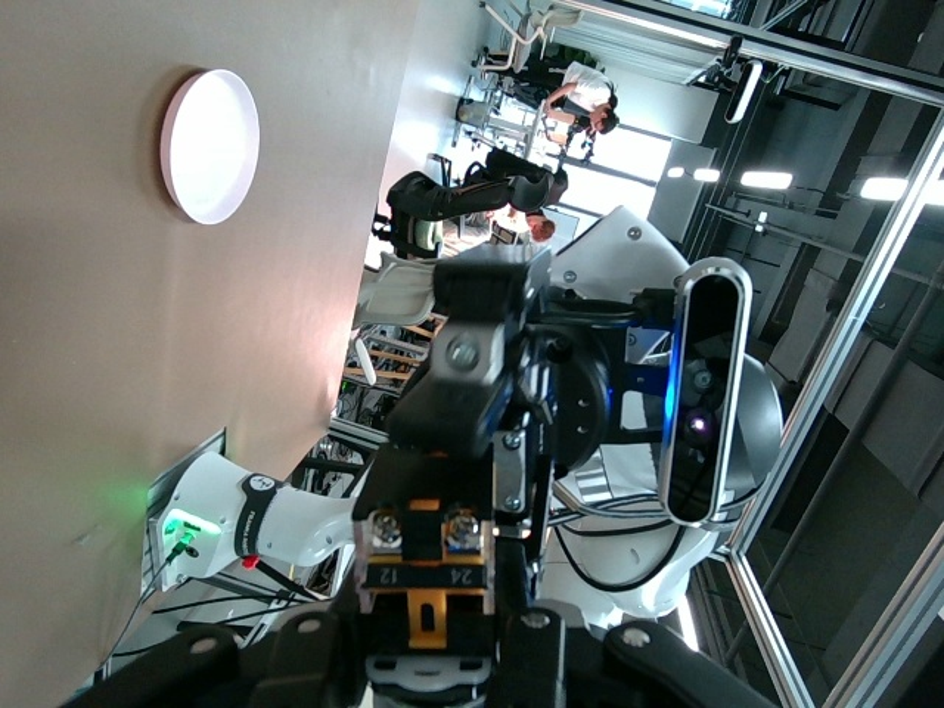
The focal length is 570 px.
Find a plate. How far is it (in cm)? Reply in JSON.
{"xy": [211, 121], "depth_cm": 69.5}
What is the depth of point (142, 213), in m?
0.636
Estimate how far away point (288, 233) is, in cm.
101.3
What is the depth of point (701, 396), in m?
0.261
